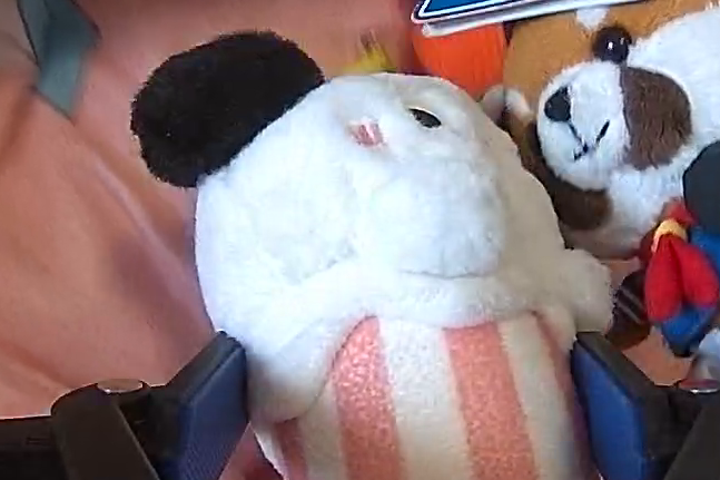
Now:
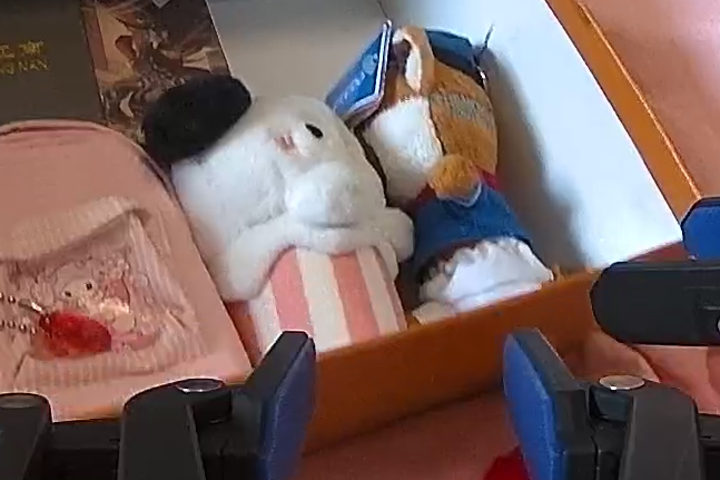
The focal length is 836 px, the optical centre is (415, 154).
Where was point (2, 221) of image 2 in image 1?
out of view
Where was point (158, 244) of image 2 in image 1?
out of view
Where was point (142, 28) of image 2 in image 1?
out of view
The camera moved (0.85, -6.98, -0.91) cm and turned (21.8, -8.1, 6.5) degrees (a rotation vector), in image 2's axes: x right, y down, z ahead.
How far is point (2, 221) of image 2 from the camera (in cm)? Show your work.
Match in image 1: out of view, so can't triangulate
Estimated depth: about 21.8 cm
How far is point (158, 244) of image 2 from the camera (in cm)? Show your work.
Match in image 1: out of view, so can't triangulate
Estimated depth: about 23.0 cm
